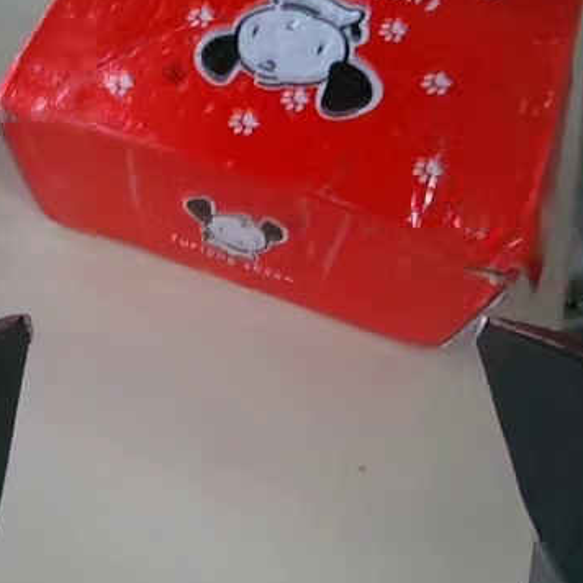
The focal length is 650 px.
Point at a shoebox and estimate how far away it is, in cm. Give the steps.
Position in the image: (308, 110)
Edge pixels: (34, 35), (561, 148)
Size in pixels = √((561 - 34)² + (148 - 35)²) = 539 px
True size ≈ 19.6 cm
Depth = focal length × true size / size in pixels = 650 × 19.6 / 539 = 23.6 cm
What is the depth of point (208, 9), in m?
0.24
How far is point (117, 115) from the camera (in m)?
0.23
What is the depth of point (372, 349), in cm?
27.3
